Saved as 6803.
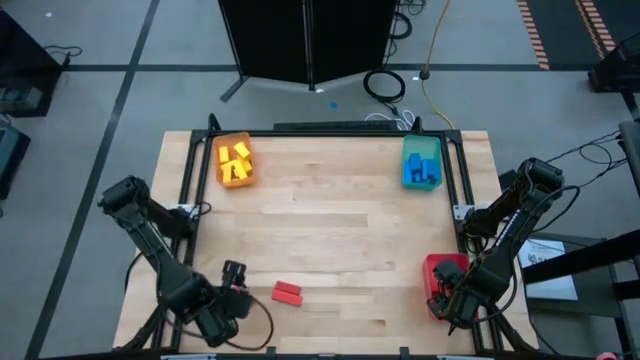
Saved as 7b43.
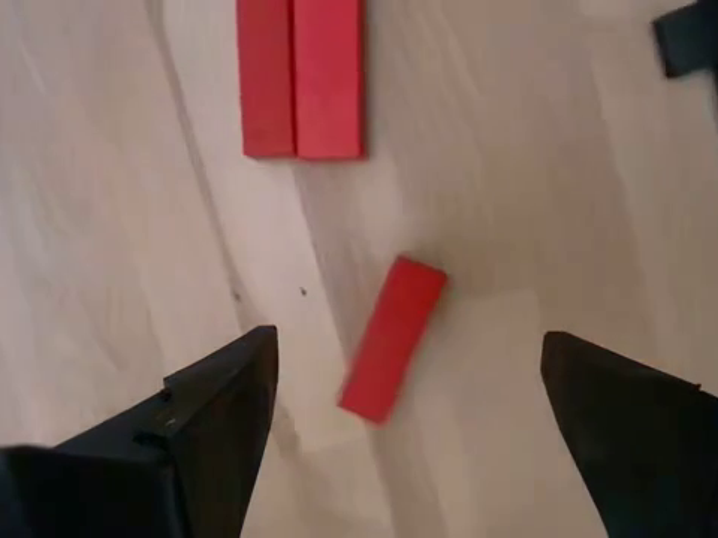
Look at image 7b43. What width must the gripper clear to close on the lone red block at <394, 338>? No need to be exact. About 1 in
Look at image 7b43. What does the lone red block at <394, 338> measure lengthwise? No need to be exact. About 3 in
